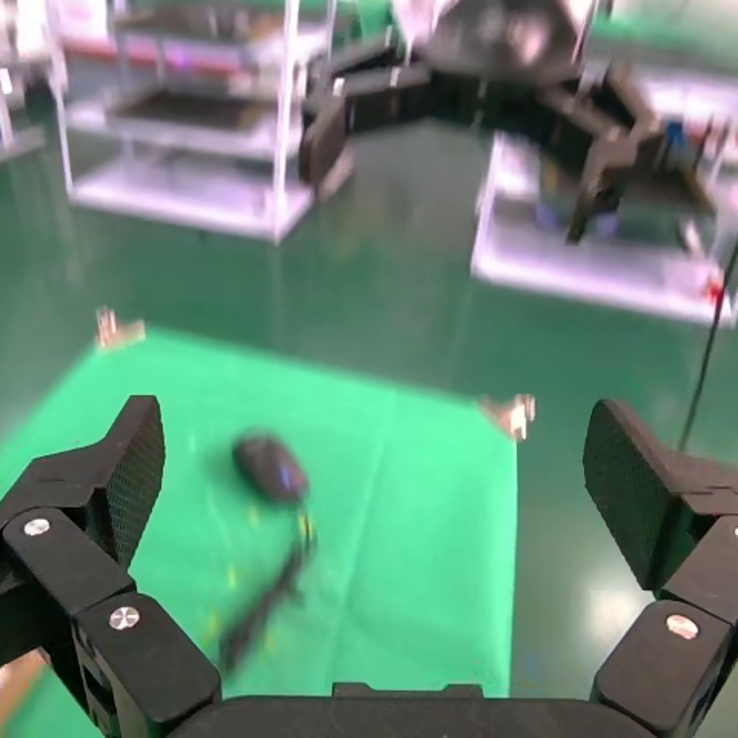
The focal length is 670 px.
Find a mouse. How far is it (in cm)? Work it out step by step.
Pixel: (269, 460)
Endpoints: (244, 436), (300, 505)
Size in the image = sqrt((300 - 244)^2 + (505 - 436)^2) = 89 px
Physical size: about 9.4 cm
Depth = focal length * physical size / size in the image = 670 * 9.4 / 89 = 70.8 cm
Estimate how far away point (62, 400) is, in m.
0.773
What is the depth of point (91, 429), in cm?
74.3
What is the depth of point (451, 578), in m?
0.632
